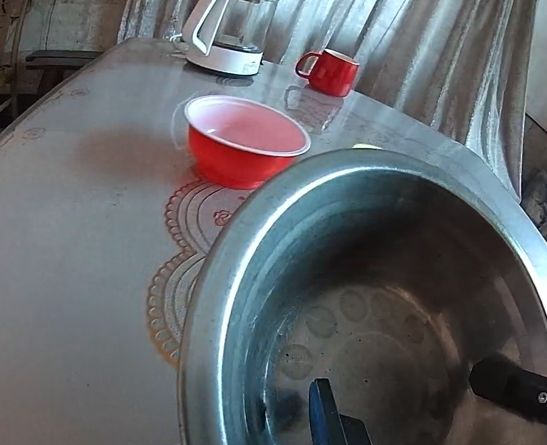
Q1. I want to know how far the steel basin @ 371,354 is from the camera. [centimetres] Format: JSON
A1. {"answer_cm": 14.4}

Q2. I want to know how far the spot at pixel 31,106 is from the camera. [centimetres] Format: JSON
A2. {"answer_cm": 32.7}

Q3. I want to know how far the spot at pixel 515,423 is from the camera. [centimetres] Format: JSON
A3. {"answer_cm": 11.6}

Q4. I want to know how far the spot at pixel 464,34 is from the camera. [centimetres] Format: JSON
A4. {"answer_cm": 141.4}

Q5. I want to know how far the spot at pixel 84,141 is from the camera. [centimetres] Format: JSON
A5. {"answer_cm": 29.9}

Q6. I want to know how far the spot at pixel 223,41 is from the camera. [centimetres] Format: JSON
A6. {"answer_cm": 52.7}

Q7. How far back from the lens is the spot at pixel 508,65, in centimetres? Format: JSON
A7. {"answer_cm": 148.4}

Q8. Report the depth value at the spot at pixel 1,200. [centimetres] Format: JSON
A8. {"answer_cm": 21.1}

